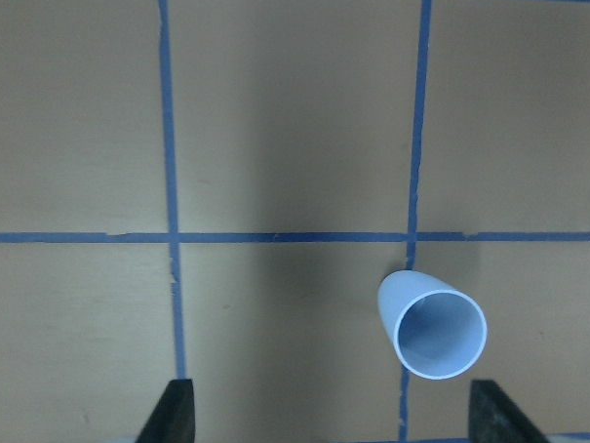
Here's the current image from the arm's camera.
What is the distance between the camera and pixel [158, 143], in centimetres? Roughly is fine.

43 centimetres.

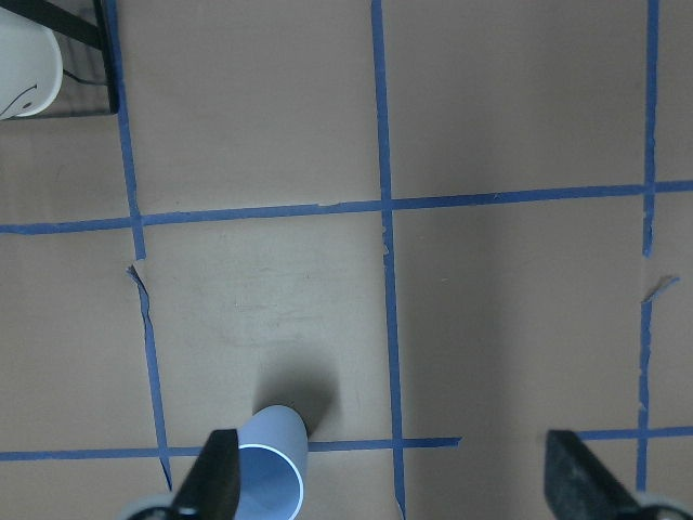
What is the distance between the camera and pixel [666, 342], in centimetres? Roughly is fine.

48 centimetres.

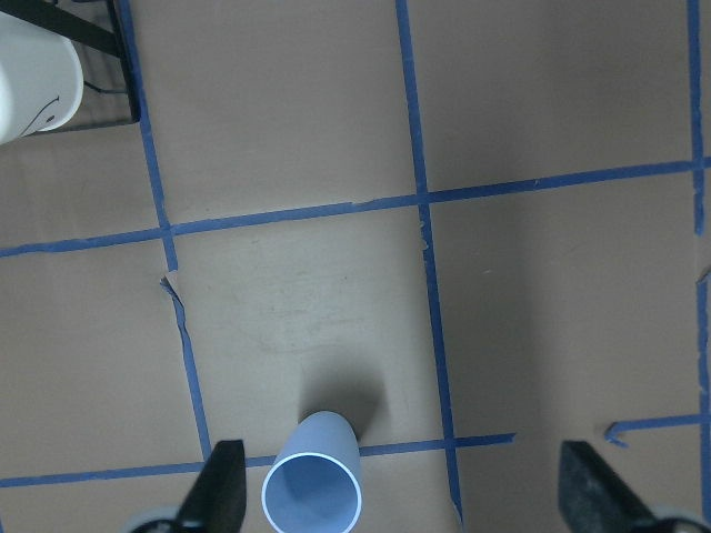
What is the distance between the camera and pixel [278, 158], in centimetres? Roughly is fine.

46 centimetres.

